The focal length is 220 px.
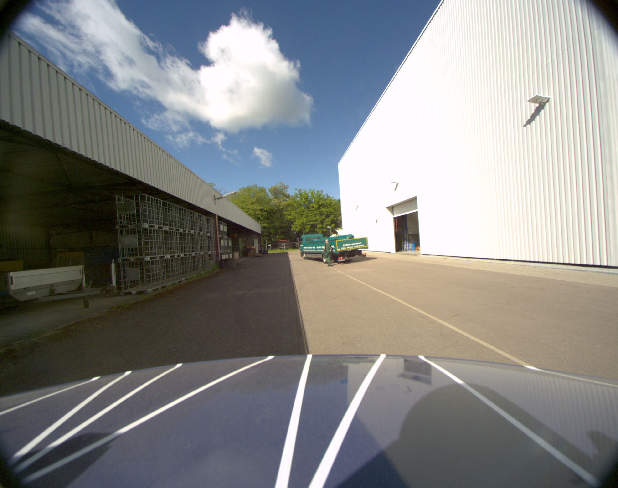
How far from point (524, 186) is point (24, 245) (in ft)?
99.8

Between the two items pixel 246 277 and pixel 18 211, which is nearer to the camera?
pixel 246 277

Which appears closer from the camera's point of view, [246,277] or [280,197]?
[246,277]

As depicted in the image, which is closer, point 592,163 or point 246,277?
point 592,163

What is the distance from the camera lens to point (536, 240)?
27.3 ft

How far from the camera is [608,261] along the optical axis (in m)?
6.47

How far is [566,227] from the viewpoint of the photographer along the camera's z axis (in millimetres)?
7411

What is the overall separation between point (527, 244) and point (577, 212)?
6.07 feet

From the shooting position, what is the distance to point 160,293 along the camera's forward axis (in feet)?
26.3

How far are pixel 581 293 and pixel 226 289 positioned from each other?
10.6 metres

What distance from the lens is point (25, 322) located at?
212 inches

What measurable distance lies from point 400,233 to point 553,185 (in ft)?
53.5

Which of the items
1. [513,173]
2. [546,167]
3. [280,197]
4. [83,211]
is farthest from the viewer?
[280,197]

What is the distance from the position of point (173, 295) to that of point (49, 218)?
15443 mm

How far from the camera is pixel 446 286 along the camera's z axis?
7.09 metres

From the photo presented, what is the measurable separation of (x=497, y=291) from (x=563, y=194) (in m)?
4.87

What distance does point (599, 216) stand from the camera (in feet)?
21.7

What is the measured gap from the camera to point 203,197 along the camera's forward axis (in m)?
13.0

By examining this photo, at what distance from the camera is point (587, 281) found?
19.8ft

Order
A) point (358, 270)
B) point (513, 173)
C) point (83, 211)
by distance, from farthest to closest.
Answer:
point (83, 211)
point (358, 270)
point (513, 173)

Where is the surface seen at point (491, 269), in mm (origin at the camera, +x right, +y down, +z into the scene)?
(7412, 954, 8871)

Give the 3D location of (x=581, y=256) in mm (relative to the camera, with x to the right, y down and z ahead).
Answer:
(8819, 314, 7062)

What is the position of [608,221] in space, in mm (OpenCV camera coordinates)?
(8826, -754, 6426)
